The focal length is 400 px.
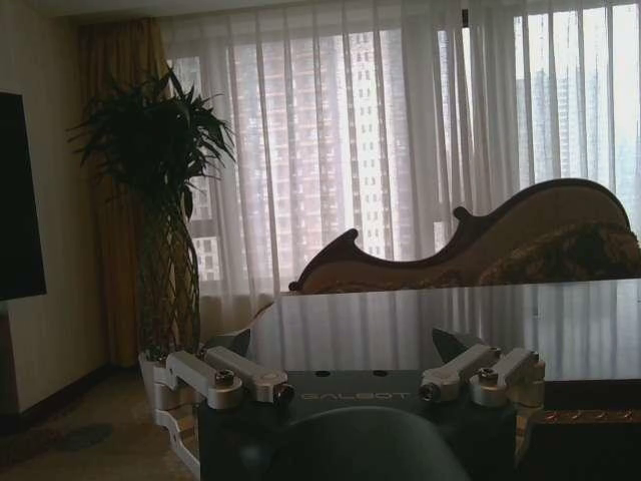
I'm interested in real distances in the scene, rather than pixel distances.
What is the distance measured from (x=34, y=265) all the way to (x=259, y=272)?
49.58 inches

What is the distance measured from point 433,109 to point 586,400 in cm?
247.9

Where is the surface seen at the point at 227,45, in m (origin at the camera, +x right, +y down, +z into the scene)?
(-0.622, -1.321, 2.599)

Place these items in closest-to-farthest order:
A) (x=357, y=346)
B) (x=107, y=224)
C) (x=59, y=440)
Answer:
(x=357, y=346) < (x=59, y=440) < (x=107, y=224)

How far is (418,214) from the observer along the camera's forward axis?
8.478 feet

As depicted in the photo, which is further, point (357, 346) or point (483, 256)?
point (483, 256)

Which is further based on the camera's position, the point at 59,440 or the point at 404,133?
the point at 404,133

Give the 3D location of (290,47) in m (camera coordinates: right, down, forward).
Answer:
(-0.201, -1.292, 2.570)

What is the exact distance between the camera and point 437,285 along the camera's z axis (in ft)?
5.950

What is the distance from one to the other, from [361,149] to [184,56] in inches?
52.68

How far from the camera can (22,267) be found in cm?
180.3

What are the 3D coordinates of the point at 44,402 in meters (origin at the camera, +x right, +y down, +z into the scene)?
(-1.515, 0.861, 2.136)

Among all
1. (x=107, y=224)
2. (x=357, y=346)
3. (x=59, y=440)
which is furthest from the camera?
(x=107, y=224)

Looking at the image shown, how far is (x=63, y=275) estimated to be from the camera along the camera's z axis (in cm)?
232.3

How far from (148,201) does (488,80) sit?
7.151ft

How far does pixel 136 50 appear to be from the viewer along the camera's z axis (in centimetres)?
250.6

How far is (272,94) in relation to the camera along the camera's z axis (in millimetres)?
2598

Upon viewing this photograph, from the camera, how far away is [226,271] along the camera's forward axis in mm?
2721

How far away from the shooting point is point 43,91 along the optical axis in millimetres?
2230

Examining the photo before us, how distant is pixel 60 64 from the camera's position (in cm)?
236.3

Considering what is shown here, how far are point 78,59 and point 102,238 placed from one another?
115.7 centimetres

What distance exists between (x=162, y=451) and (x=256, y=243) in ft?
4.430

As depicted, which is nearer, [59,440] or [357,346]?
[357,346]
